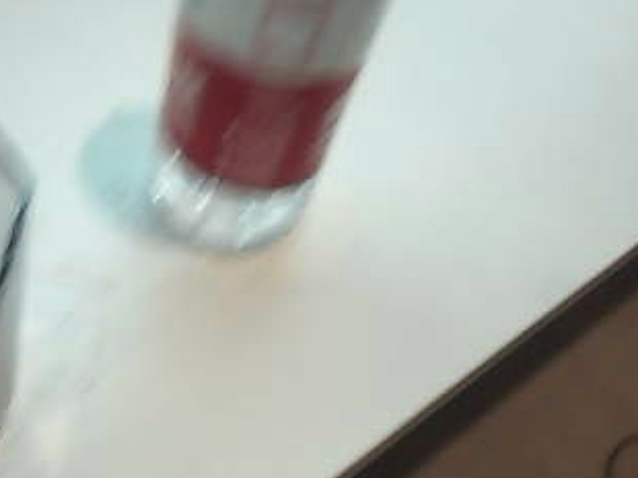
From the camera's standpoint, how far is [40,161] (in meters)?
0.37

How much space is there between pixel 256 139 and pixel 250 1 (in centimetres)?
5.4

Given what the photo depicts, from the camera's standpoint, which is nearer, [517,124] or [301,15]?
[301,15]

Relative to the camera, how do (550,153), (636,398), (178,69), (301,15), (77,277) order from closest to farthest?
(301,15) → (178,69) → (77,277) → (550,153) → (636,398)

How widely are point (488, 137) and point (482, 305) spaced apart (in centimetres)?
9.3

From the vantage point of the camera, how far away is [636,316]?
52.48 inches

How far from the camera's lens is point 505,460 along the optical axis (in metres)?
1.15

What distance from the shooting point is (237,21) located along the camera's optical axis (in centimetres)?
27.8

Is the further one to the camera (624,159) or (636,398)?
(636,398)

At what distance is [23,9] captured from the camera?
0.41m

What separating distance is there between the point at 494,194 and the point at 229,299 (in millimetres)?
134

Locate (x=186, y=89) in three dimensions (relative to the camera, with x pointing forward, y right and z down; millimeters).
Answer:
(305, -43, -48)

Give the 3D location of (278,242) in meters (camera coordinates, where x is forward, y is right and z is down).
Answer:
(0.374, -0.016, 0.001)

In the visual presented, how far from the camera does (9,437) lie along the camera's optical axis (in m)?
0.30

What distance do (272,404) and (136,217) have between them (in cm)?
9.3

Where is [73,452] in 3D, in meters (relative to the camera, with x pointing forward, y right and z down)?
(0.301, -0.082, 0.071)

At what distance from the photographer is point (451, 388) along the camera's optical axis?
353 mm

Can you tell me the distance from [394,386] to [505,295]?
6.8 cm

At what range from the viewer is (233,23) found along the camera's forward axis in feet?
0.91

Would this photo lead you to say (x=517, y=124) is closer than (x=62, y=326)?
No

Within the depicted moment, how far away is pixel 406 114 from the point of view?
433 millimetres

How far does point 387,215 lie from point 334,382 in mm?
85

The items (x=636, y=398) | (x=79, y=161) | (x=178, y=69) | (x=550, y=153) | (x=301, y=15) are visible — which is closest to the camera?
(x=301, y=15)
